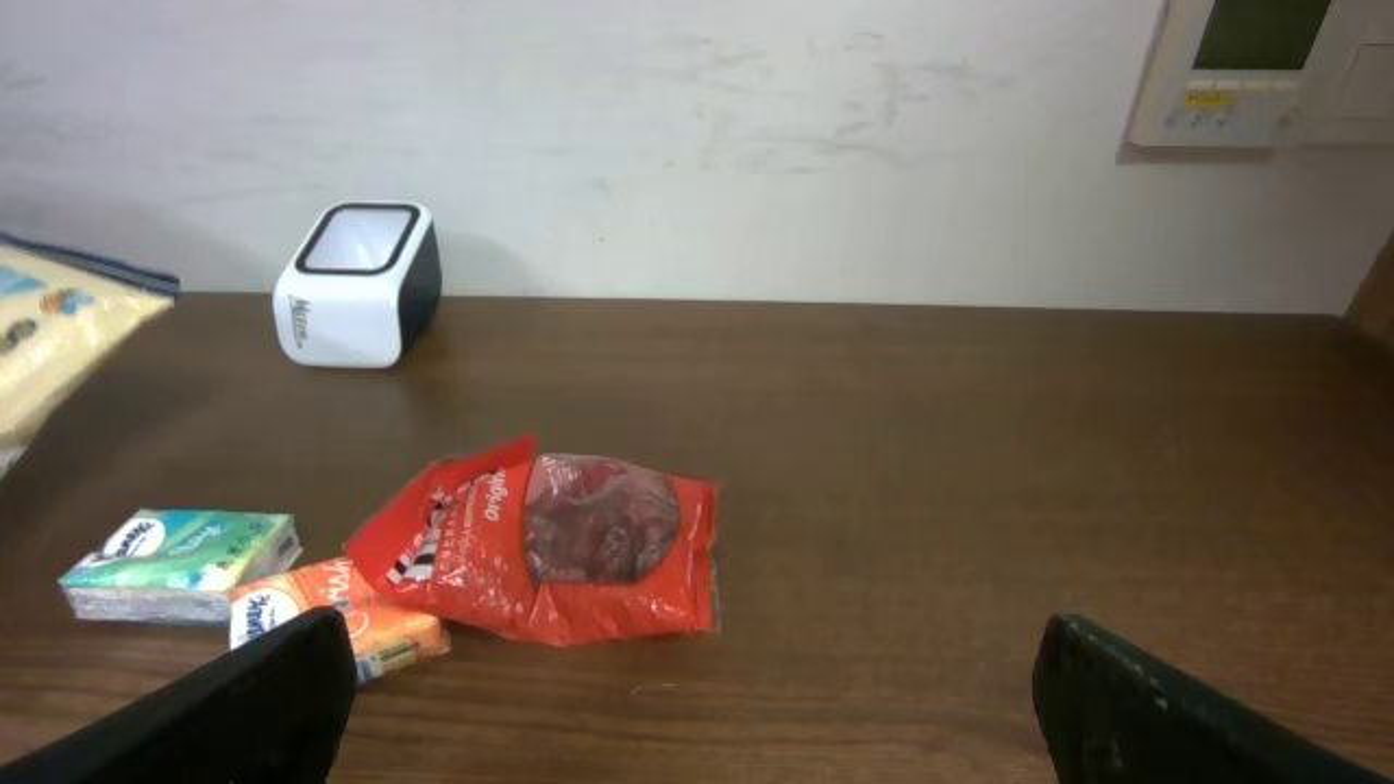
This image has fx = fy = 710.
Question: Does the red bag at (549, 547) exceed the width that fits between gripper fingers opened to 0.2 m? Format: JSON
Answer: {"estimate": false}

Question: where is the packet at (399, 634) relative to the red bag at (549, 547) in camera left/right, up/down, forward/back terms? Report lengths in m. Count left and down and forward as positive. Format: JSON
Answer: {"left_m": 0.054, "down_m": 0.028, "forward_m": -0.030}

